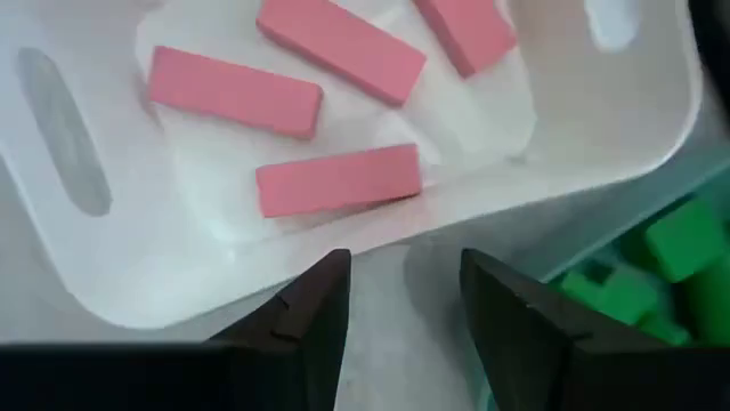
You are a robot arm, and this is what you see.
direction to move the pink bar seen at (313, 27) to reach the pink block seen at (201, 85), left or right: left
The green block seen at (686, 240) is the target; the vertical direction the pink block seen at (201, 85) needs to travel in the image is down.
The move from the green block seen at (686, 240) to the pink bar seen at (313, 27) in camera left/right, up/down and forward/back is 18 cm to the left, 10 cm up and 1 cm back.
